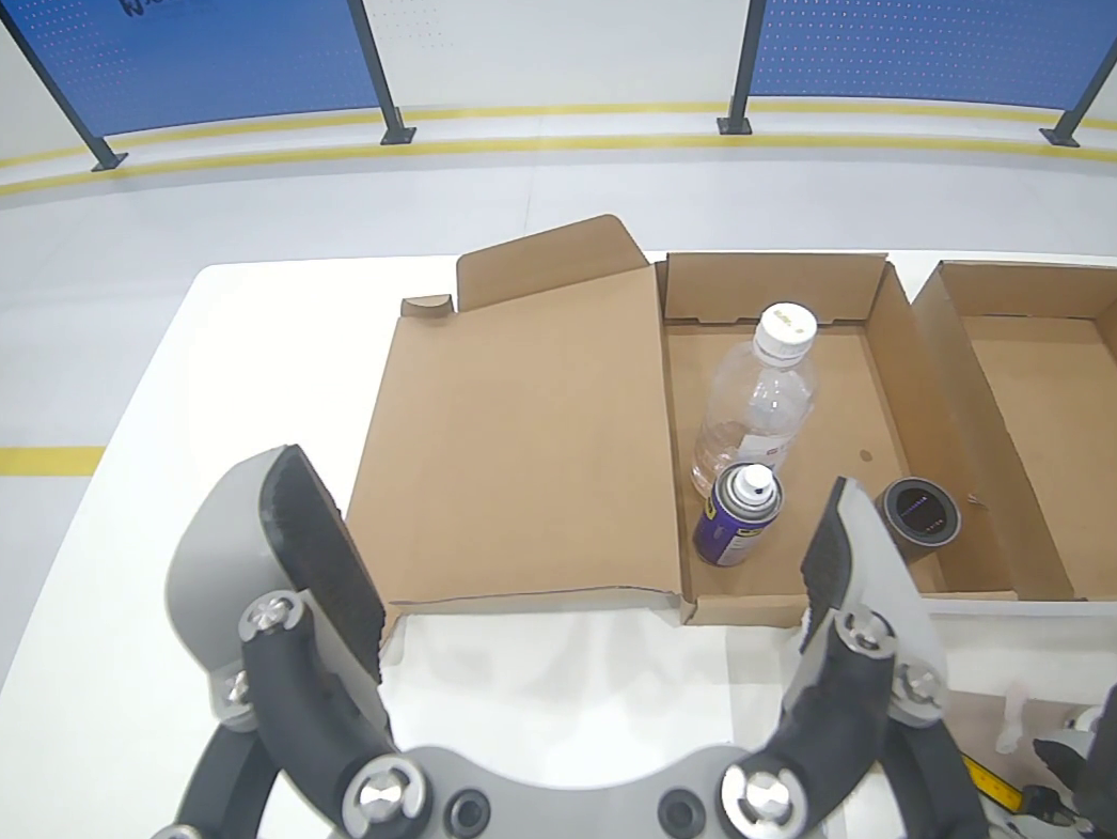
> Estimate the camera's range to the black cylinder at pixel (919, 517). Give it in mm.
Close to 350 millimetres.
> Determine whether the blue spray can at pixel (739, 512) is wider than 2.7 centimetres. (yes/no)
yes
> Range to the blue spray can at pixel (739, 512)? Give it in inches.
It's about 12.5 inches away.
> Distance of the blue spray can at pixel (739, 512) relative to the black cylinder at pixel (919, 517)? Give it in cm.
The distance is about 14.3 centimetres.
